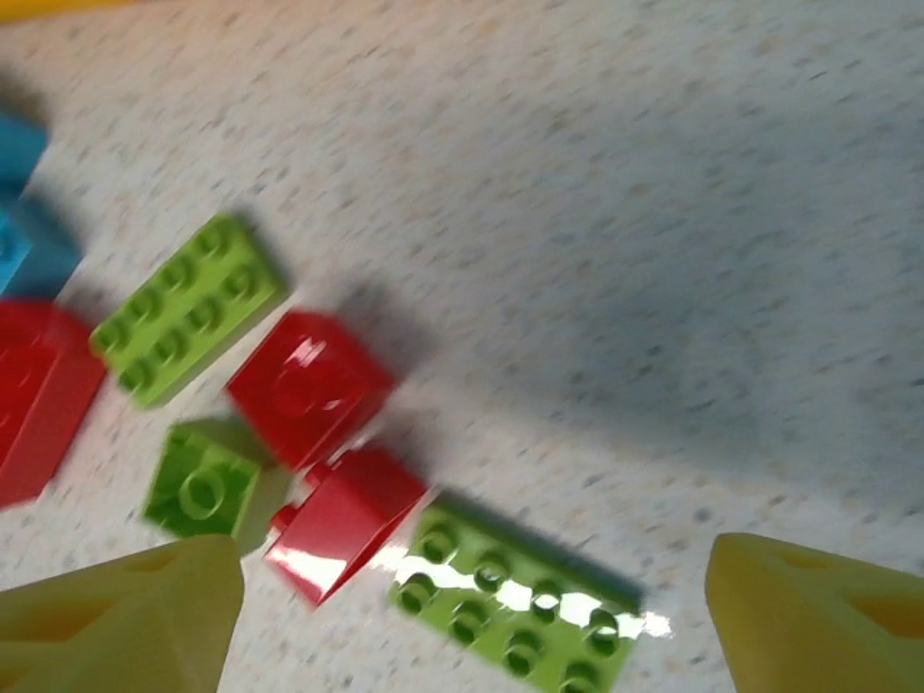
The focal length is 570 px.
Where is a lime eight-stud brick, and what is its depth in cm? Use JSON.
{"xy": [513, 607], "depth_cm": 15.0}
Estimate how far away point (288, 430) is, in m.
0.151
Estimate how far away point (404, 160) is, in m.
0.164
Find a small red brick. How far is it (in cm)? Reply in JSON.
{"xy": [342, 520], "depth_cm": 14.1}
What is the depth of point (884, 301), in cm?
13.3
